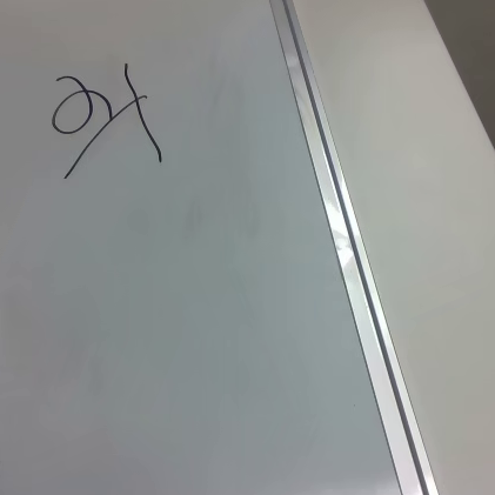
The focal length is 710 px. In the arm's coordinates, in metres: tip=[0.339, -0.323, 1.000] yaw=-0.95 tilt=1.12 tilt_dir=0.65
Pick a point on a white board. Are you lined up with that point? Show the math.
White board: pixel (148, 309)
Spot straight below the gripper: below the picture
Offset right in the picture ≈ -0.076 m
Offset up in the picture ≈ 0.210 m
Picture right, in the arm's axes = (cos(yaw), sin(yaw)) = (cos(-0.95), sin(-0.95)) = (0.582, -0.813)
Picture up, in the arm's axes = (-sin(yaw), cos(yaw)) = (0.813, 0.582)
Move = offset right × picture right + offset up × picture up = -0.076 × (0.582, -0.813) + 0.210 × (0.813, 0.582) = (0.126, 0.184) m
Target = tip + move = (0.339, -0.323) + (0.126, 0.184) = (0.465, -0.139) m
Length of the move = √(0.126² + 0.184²) = 0.223 m
Lined up (within 0.02 m)? 0.223 ≥ 0.02, so no
